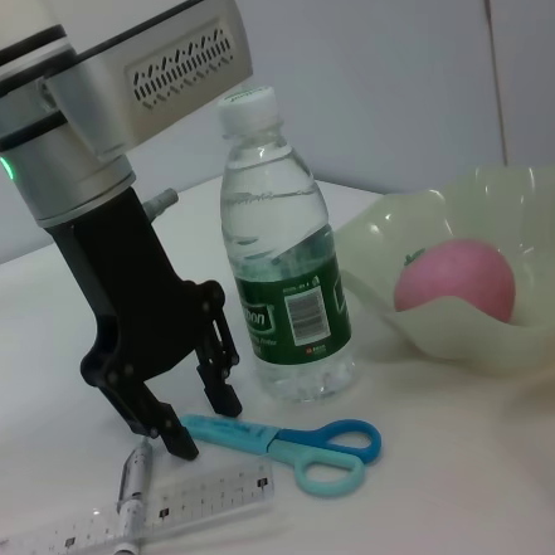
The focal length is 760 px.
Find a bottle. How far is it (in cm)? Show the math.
Location: (286, 269)
Opposite edges: (244, 92), (316, 398)
Apparent span = √((316 − 244)² + (398 − 92)²) = 314 px
Real span ≈ 17.8 cm
Distance from the camera = focal length × real span / apparent span = 760 × 17.8 / 314 = 43.1 cm
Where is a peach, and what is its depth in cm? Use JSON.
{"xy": [457, 283], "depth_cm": 42.1}
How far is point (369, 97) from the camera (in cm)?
69.7
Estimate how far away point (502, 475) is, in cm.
35.3
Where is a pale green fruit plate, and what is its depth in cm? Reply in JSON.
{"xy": [476, 332], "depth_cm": 39.4}
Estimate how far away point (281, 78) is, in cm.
82.8
